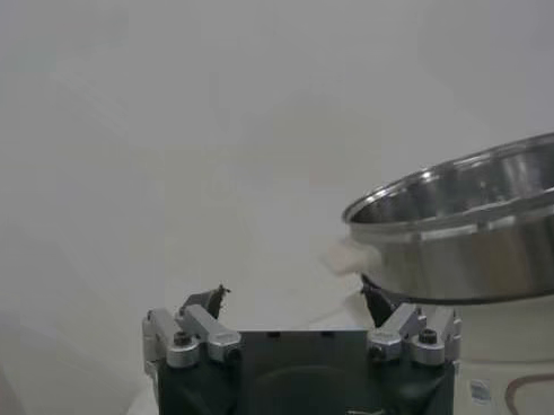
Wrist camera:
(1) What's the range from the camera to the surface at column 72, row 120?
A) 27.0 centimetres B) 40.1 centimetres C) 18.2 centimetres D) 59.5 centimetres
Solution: D
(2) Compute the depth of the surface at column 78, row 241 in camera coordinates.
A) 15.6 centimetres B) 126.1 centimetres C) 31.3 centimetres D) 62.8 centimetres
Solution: D
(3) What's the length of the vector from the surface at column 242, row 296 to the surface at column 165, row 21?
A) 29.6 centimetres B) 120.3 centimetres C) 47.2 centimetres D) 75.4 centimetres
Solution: C
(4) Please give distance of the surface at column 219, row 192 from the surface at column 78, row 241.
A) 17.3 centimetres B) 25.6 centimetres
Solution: B
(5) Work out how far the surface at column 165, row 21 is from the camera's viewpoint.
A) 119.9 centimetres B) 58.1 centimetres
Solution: B
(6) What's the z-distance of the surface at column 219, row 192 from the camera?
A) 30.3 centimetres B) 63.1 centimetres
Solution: B
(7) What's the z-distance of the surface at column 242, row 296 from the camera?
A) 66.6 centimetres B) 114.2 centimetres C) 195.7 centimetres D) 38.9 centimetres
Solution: A
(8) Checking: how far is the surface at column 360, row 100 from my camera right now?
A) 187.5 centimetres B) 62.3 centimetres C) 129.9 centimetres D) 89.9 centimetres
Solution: B
